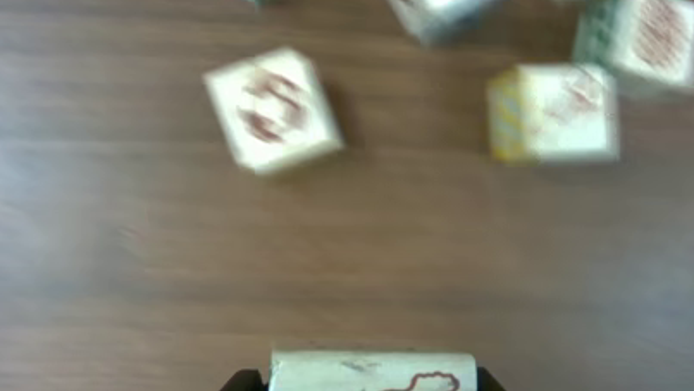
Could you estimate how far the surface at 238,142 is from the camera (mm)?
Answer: The surface at 238,142 sits about 174 mm away.
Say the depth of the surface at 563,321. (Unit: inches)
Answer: The depth is 8.4 in.
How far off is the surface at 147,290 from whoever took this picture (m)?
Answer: About 0.198 m.
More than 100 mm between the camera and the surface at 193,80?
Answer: yes
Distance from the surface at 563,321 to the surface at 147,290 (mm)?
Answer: approx 157 mm
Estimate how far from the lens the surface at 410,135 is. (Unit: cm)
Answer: Looks like 21.0 cm.
